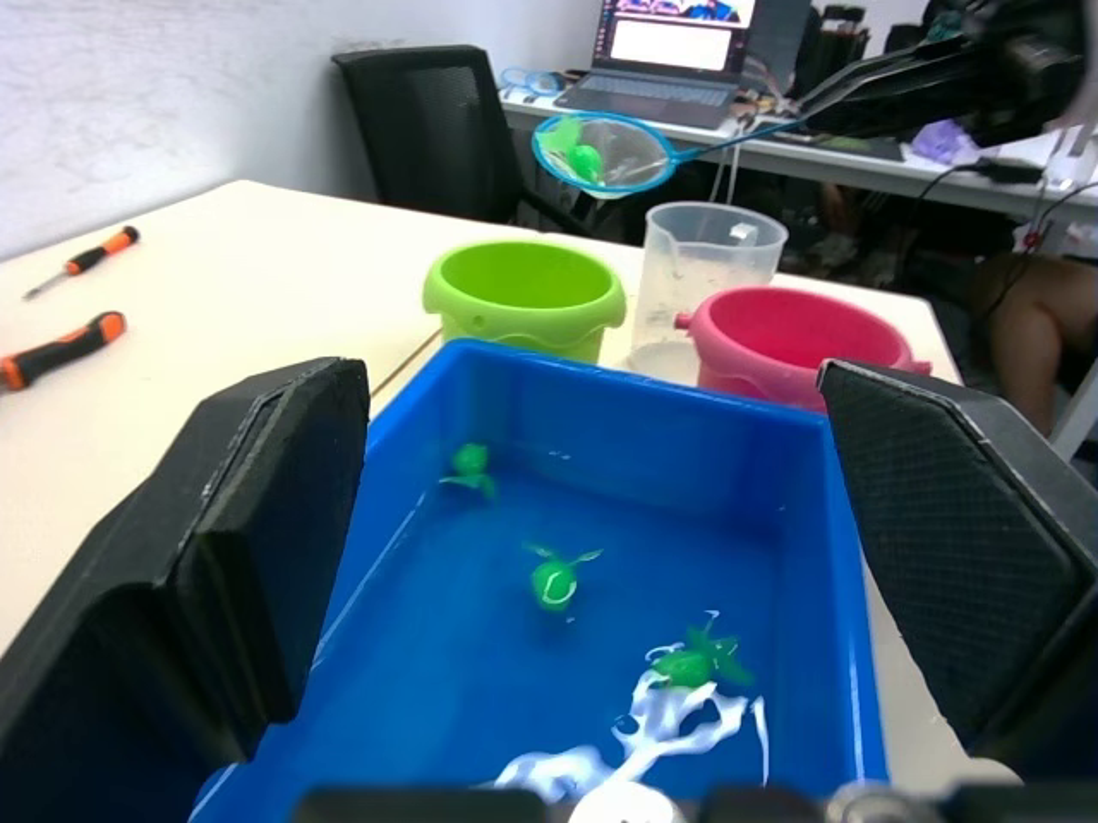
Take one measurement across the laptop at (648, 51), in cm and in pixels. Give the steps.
True size ~ 31.7 cm
Opposite edges: (596, 44), (742, 66)
Size in pixels = sqrt((742 - 596)**2 + (66 - 44)**2) = 148 px
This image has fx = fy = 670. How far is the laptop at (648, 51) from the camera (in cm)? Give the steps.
Depth = focal length * true size / size in pixels = 670 * 31.7 / 148 = 143.5 cm
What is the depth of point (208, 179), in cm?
77.0
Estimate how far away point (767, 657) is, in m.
0.26
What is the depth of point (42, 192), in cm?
61.0
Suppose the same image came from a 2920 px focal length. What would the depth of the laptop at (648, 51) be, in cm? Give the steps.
Depth = focal length * true size / size in pixels = 2920 * 31.7 / 148 = 625.4 cm
